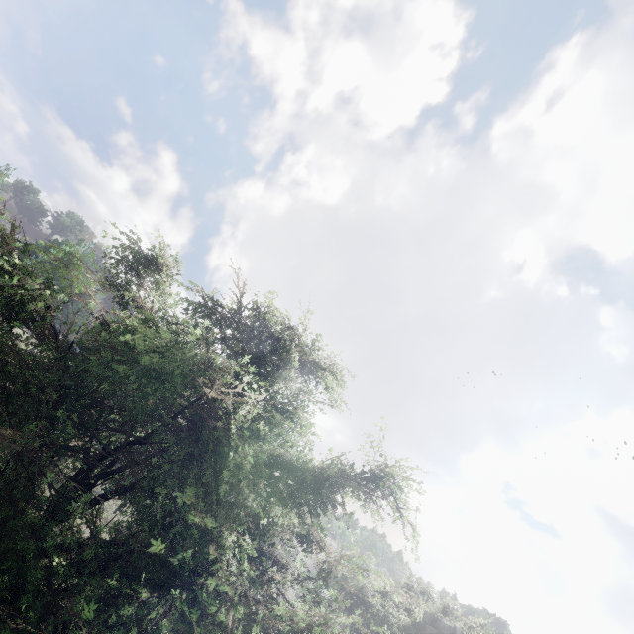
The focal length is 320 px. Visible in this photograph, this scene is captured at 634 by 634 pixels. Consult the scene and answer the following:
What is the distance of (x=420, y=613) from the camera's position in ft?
50.2

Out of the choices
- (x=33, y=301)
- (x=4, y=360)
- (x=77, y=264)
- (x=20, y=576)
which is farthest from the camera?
(x=77, y=264)

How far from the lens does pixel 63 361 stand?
400 centimetres

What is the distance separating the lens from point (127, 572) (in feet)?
12.1

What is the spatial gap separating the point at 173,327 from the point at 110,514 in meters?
26.5

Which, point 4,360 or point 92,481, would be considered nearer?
point 4,360

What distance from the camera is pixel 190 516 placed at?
2.11m

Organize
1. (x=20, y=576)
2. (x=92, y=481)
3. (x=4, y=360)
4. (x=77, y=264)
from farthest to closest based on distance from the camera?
(x=92, y=481) > (x=77, y=264) > (x=4, y=360) > (x=20, y=576)

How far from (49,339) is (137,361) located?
2335mm

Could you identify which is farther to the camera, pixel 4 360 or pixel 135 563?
pixel 135 563

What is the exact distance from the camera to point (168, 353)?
104 inches

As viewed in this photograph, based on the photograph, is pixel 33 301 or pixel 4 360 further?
pixel 33 301

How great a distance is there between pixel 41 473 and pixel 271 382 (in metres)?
2.47

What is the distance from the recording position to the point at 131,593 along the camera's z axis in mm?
2977

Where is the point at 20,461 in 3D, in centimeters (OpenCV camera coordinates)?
(-240, 117, 257)

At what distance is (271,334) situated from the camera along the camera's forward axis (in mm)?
3982

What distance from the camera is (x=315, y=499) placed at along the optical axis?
12.2ft

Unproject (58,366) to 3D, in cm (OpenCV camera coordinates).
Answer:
(-311, 59, 381)

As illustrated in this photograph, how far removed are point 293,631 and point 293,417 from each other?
234cm

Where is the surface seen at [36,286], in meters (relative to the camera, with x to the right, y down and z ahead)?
(-3.00, -0.32, 3.39)

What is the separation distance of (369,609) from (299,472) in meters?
19.4

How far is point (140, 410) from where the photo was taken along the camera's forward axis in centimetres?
308

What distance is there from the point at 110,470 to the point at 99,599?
1.73 m
